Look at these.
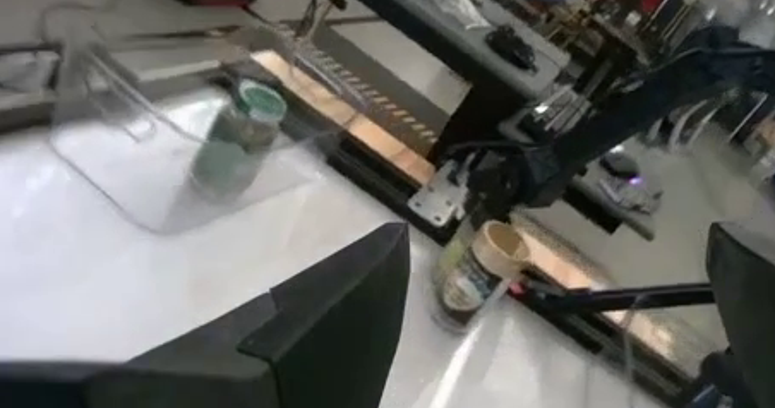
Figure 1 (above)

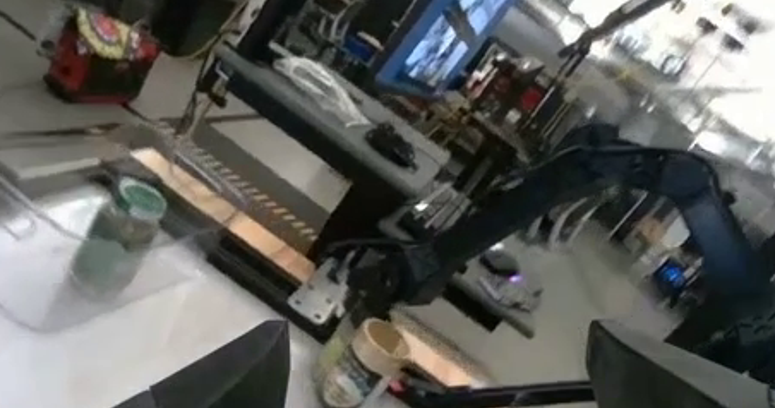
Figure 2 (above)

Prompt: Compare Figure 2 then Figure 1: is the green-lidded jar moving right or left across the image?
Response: right

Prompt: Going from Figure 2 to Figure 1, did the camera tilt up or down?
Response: down

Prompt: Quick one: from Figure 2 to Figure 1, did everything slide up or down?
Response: up

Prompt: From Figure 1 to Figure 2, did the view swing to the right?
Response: yes

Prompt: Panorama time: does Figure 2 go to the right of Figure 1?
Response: yes

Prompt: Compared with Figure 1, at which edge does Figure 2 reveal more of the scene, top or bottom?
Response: top

